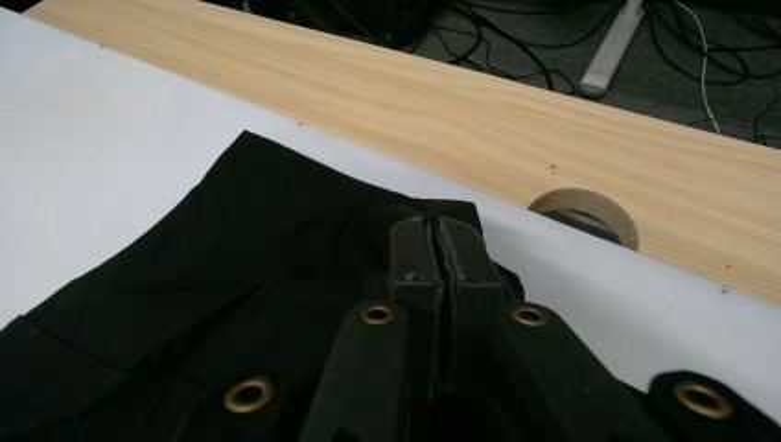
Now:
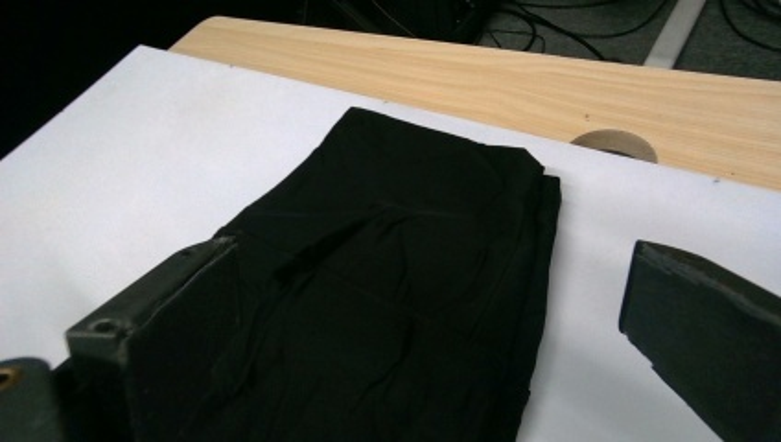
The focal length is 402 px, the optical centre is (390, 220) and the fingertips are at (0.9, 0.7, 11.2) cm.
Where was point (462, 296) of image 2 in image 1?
out of view
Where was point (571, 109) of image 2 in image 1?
[534, 155]
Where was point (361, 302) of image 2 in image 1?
out of view
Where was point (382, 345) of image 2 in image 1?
out of view
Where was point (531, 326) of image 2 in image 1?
out of view
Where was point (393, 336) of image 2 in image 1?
out of view
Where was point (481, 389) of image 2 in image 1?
out of view
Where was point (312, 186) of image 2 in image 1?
[178, 250]
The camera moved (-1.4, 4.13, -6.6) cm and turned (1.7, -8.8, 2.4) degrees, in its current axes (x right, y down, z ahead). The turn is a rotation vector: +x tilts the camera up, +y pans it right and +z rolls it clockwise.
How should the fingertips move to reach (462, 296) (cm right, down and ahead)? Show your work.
Match in image 1: out of view, so can't triangulate
Depth ≈ 17.0 cm
Right of the camera = (x − centre x) × depth ÷ focal length = (462 − 390) × 17.0 ÷ 402 = 3.0 cm
Down from the camera = (y − centre y) × depth ÷ focal length = (296 − 220) × 17.0 ÷ 402 = 3.2 cm
Offset = (right, down, depth) − fingertips = (3.0, 3.2, 17.0) − (0.9, 0.7, 11.2) = (2.1, 2.5, 5.8) cm
Is that point where the fingertips would close? no
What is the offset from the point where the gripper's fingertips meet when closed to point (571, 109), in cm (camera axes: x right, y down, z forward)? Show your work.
Match in image 1: (534, 155)
Lens distortion: small
With the camera's turn undone = (534, 155) rotated by (-1.7, 8.8, -2.4) degrees = (605, 155)
Shift in y = 155 − 109 = 46 px
Pixels from centre = 155 − 220 = -65 px
Depth = (focal length × move down − pixels from centre × move ahead) ÷ shift = (402 × 4.13 − (-65) × (-6.6)) ÷ 46 = (1660.26 − 429) ÷ 46 = 1231.26 ÷ 46 = 26.8 cm
Right of the camera ≈ 12.2 cm
Down from the camera ≈ -7.5 cm
Offset = (right, down, depth) − fingertips = (12.2, -7.5, 26.8) − (0.9, 0.7, 11.2) = (11.3, -8.2, 15.6) cm
Is that point where the fingertips would close? no
